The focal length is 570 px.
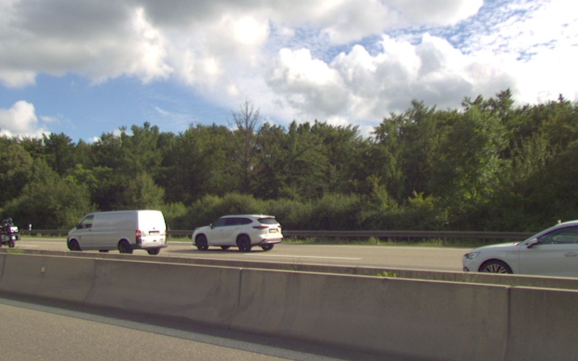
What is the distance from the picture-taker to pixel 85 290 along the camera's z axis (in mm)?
9743

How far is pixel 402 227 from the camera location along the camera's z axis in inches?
1449

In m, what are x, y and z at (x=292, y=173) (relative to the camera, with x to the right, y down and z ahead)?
(0.39, -0.77, 66.19)

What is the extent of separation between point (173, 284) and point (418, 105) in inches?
2505

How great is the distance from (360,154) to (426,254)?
4293cm

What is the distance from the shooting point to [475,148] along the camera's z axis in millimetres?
35409

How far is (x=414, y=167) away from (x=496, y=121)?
88.9ft

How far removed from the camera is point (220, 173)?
75.4 meters

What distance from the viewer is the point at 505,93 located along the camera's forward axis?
75111 mm

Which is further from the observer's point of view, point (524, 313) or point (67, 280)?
point (67, 280)

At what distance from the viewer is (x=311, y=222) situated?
135 feet

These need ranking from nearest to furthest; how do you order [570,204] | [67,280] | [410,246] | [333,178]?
1. [67,280]
2. [410,246]
3. [570,204]
4. [333,178]

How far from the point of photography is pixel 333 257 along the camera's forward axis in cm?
2399

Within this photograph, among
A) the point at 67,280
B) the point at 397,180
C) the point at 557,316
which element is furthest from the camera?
the point at 397,180

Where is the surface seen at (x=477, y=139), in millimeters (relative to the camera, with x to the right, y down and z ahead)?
(11946, -2499, 37351)

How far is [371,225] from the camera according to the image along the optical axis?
38.0 m

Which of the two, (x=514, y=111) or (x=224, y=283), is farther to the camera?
(x=514, y=111)

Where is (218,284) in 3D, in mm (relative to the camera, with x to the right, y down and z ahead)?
(-1002, 1422, 7824)

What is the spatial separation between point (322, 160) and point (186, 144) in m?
18.2

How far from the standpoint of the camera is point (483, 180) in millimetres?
35446

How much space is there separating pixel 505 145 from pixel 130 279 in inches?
1249

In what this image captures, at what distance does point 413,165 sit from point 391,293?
59000 mm

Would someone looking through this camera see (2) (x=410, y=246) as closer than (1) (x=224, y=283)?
No
